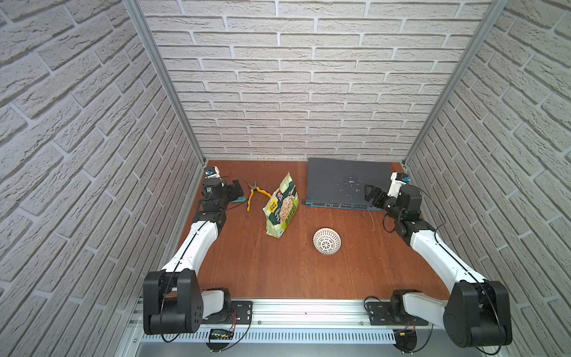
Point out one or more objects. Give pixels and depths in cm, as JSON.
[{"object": "white lattice breakfast bowl", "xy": [326, 241], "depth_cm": 91.5}]
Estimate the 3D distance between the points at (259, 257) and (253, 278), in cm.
8.5
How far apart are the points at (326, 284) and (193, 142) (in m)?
0.94
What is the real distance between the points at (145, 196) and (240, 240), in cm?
40.0
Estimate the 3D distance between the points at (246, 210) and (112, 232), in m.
0.48
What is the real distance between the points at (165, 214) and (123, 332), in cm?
41.8
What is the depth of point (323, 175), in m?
1.12
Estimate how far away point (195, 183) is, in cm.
118.3
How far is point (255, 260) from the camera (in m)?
0.88
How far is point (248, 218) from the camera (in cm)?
99.5
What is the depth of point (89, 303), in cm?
58.9
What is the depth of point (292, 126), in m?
1.10
